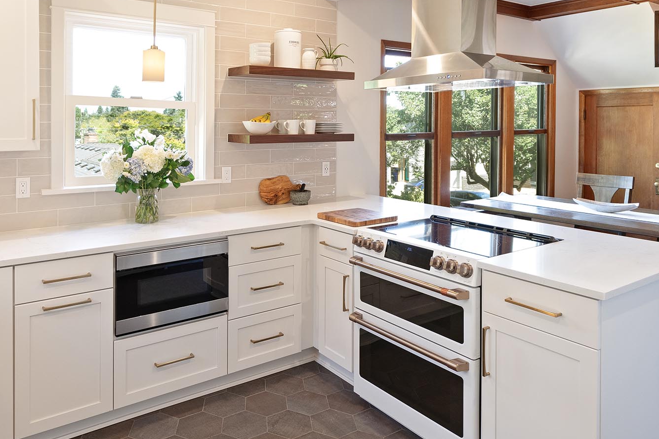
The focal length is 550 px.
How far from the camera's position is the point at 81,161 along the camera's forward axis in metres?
3.03

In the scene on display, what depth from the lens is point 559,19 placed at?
5445 millimetres

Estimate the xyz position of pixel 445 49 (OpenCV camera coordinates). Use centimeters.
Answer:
(53, -78, 261)

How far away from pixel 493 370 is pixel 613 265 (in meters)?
0.60

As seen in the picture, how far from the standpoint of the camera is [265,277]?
3.10 metres

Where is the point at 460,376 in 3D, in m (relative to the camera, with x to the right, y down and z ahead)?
(0.54, 0.65, 2.33)

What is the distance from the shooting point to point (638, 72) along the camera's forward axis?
5.64 m

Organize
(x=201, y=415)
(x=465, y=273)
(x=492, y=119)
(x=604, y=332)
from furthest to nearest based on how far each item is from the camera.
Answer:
(x=492, y=119) > (x=201, y=415) > (x=465, y=273) > (x=604, y=332)

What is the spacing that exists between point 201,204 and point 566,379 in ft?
7.54

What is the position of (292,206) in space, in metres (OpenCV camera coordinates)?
(-0.25, -0.09, 3.72)

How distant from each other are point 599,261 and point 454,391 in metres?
0.78

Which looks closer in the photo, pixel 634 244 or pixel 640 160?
pixel 634 244

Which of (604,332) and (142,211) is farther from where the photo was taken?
(142,211)

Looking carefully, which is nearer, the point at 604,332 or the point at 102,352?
the point at 604,332

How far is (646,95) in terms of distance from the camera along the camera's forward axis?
586cm

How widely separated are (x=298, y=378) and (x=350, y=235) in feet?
3.04

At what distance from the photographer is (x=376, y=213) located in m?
3.25

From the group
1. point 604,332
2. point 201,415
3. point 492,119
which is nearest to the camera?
point 604,332

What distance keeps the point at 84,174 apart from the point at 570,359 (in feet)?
8.46

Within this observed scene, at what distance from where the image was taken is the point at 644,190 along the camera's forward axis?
6026 mm

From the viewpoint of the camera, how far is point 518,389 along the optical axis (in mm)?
2150

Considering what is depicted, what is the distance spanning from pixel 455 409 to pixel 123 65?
8.37ft

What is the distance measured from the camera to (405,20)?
4.44 metres
